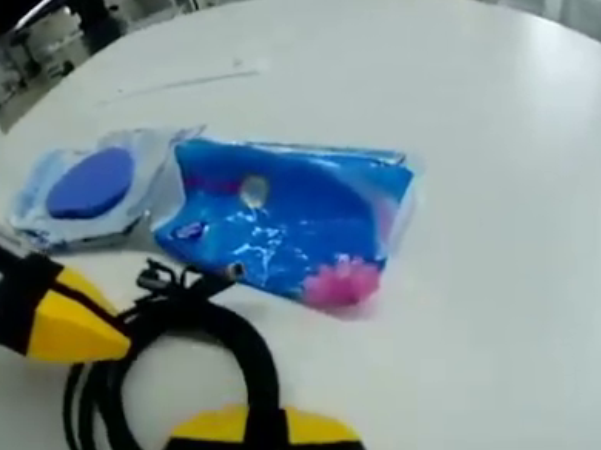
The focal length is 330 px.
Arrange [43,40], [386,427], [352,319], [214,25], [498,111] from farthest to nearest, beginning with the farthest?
1. [43,40]
2. [214,25]
3. [498,111]
4. [352,319]
5. [386,427]

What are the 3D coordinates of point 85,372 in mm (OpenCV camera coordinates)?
(-118, 79, 136)

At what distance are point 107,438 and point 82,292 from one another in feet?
0.247

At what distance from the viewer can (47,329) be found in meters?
0.093

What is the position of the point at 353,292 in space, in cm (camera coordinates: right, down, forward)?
(2.3, 2.8, 13.7)

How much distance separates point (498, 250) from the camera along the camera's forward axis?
0.154 metres

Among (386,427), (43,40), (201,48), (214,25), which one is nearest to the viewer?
(386,427)

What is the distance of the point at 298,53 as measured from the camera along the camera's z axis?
36.4 centimetres

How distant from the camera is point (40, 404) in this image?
12.5cm

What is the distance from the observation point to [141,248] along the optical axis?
191 mm

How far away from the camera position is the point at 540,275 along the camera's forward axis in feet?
0.459

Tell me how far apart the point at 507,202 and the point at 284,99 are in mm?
205

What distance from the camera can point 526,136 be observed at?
0.702 feet

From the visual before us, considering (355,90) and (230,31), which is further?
(230,31)

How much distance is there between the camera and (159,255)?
0.605 feet

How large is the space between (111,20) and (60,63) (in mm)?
1581

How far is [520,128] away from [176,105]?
1.114 ft

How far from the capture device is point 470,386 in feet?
0.371

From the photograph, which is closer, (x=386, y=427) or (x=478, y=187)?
(x=386, y=427)

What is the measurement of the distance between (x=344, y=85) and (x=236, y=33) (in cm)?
32.6

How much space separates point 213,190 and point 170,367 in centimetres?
10.2

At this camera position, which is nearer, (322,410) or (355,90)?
(322,410)

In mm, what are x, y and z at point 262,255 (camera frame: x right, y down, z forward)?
(-19, 15, 164)
